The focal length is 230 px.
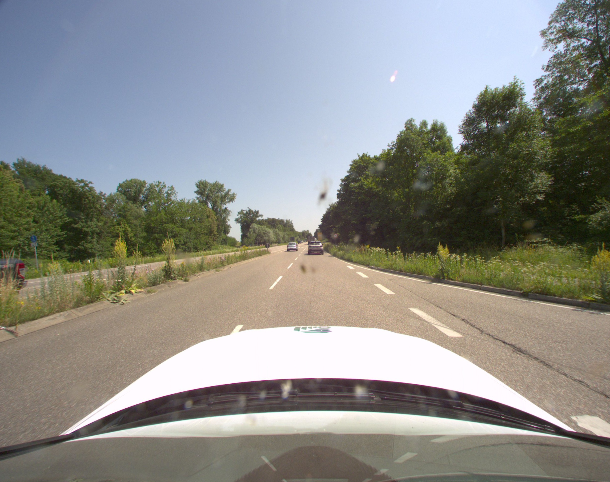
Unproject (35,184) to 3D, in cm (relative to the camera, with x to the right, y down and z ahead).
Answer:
(-5947, -1174, 4955)

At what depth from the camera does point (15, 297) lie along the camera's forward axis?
13.9 ft

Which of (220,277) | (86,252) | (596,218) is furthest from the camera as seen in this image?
(86,252)

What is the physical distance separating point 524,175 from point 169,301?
19255 millimetres

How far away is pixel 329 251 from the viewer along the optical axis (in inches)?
1137

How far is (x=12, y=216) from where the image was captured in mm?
35860

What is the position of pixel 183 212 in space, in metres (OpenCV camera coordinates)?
(-27.41, -5.85, 49.77)

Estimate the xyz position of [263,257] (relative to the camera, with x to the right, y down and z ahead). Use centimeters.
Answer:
(-467, 174, 2311)

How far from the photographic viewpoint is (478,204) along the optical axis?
16.6m

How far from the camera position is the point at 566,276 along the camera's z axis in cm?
602

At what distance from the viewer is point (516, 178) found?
46.2ft

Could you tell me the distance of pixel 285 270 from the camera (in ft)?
41.0

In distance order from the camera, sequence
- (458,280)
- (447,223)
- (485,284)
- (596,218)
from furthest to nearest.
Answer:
(447,223), (596,218), (458,280), (485,284)

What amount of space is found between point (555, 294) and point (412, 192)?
577 inches

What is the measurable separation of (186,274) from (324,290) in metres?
6.03

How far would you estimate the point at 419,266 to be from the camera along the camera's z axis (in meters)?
9.68

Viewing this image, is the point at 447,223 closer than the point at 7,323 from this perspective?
No

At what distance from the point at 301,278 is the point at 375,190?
21551mm

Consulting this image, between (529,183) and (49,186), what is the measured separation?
84627mm

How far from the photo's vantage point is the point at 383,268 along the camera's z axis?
38.1ft

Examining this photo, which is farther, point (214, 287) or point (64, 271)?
point (214, 287)

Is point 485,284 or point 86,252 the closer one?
point 485,284

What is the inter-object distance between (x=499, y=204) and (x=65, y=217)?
6896 cm
